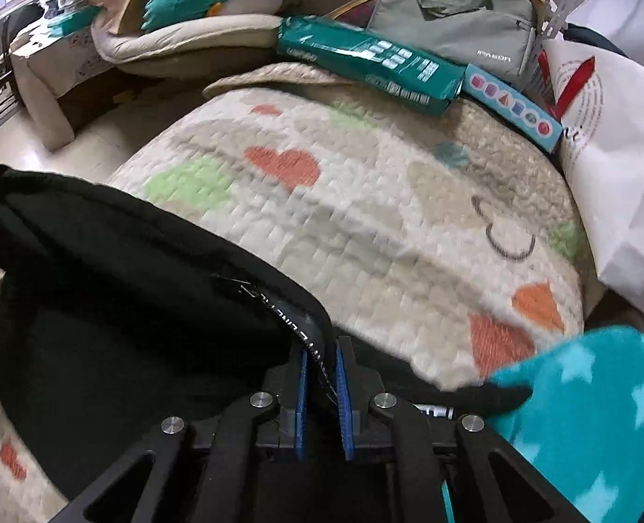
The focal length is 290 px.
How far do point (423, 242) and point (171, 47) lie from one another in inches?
21.49

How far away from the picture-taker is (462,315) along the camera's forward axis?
259 millimetres

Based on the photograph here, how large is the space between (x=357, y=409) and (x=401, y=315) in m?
0.197

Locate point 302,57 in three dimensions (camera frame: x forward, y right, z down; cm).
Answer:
(40.2, -3.2, -34.7)

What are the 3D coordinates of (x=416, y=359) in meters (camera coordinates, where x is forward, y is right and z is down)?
(0.239, 0.085, 0.088)

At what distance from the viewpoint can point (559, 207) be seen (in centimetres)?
35.5

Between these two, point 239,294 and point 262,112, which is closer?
point 239,294

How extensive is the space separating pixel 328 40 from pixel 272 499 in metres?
0.566

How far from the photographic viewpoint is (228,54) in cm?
40.6

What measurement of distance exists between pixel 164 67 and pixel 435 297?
2.012ft

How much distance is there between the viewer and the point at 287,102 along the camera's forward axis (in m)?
0.403

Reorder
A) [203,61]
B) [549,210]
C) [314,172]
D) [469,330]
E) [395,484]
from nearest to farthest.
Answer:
[395,484] < [469,330] < [314,172] < [549,210] < [203,61]

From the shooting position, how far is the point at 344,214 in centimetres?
28.1

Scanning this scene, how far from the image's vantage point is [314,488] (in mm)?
108

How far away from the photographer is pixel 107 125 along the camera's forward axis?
0.805m

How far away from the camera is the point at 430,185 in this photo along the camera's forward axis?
352 mm

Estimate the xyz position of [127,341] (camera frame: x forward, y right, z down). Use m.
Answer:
(0.122, -0.101, 0.041)

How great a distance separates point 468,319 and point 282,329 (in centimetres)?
21.3

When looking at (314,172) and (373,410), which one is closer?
(373,410)

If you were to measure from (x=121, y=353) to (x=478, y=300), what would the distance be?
0.974 feet

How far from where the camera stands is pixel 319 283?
26.1 cm

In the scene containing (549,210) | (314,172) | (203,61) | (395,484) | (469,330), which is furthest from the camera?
(203,61)
